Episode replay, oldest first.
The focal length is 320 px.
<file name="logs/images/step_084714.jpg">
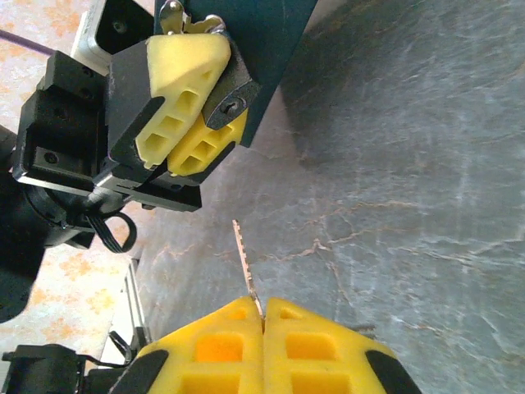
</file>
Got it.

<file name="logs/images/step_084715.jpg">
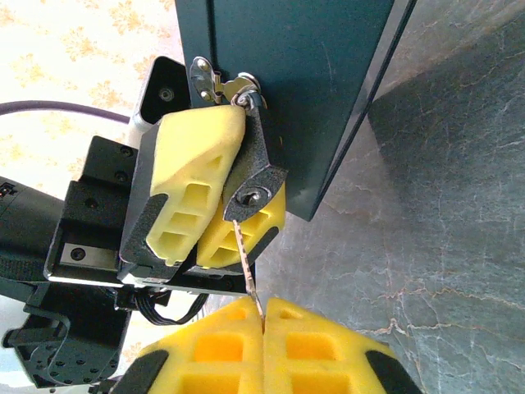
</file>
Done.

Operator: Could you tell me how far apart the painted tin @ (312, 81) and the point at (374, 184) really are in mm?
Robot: 131 mm
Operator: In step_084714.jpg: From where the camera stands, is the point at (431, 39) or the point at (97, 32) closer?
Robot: The point at (431, 39)
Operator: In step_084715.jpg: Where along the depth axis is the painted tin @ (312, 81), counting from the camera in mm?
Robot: 112 mm
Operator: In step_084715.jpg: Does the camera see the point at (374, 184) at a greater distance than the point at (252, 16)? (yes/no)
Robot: Yes
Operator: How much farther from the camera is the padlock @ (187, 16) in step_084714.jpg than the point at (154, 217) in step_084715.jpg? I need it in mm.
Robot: 50 mm
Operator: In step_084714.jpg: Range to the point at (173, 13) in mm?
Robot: 164 mm
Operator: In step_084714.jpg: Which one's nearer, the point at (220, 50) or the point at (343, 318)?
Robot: The point at (220, 50)
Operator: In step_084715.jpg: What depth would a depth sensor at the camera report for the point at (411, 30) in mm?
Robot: 229 mm
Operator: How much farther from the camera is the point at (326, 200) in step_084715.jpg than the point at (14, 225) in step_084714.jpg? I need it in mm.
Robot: 73 mm
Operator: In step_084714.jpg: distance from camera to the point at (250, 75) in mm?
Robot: 139 mm
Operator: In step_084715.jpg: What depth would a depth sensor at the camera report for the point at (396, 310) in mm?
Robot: 173 mm
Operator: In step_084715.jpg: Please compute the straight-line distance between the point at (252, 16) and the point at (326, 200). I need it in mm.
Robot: 193 mm
